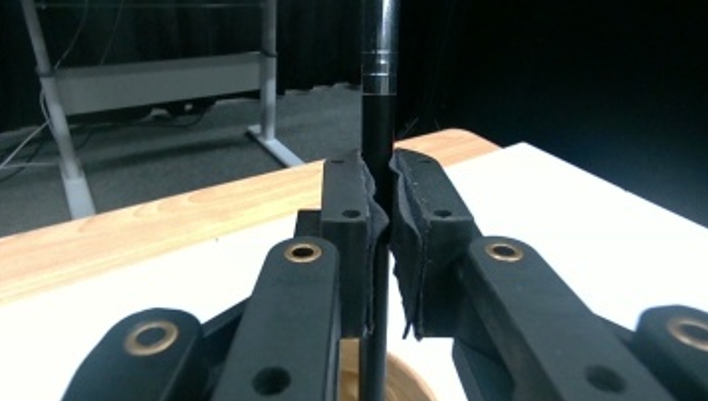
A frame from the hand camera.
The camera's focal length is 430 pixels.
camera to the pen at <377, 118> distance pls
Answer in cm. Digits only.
10

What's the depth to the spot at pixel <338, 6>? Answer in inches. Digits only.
90

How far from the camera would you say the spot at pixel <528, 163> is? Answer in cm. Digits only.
49

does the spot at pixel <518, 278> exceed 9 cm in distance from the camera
no

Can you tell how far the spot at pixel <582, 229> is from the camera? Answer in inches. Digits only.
15

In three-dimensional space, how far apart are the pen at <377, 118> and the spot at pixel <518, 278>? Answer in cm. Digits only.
5

